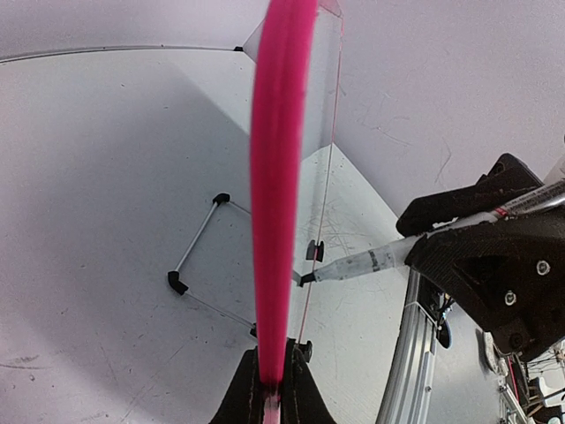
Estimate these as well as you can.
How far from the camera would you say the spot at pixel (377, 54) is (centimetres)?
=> 65.7
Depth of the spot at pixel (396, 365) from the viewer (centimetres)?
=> 41.1
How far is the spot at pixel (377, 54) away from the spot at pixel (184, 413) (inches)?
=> 31.1
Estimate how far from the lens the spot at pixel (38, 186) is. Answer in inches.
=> 9.2
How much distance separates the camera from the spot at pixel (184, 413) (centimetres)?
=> 20.9
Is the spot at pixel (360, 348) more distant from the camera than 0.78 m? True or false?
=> False
